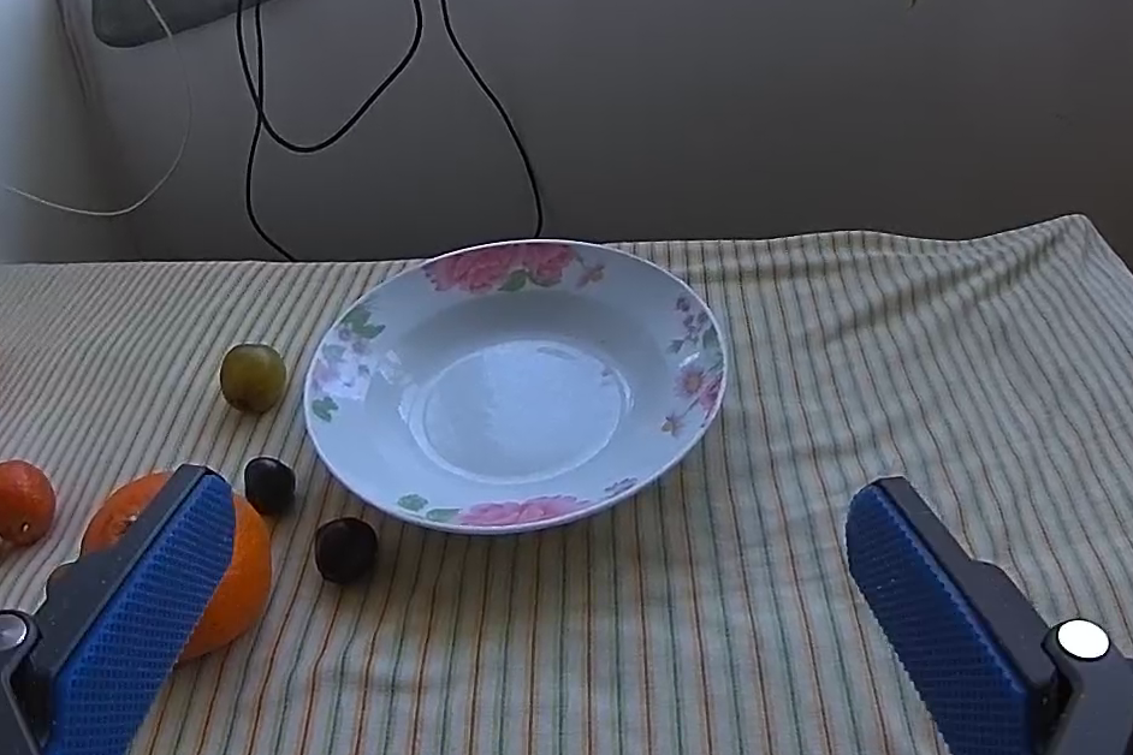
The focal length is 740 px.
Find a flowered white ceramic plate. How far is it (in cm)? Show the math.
Location: (520, 384)
Endpoints: (306, 424), (724, 347)
Apparent size = sqrt((724 - 306)^2 + (424 - 347)^2) = 425 px
Physical size: about 17.4 cm
Depth = focal length * physical size / apparent size = 740 * 17.4 / 425 = 30.3 cm
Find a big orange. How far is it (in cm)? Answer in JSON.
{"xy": [239, 596], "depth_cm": 21.7}
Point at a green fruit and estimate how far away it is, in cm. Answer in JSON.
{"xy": [253, 373], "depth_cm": 33.0}
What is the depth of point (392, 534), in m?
0.28
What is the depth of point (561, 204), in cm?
63.2
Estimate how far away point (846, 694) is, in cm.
19.4
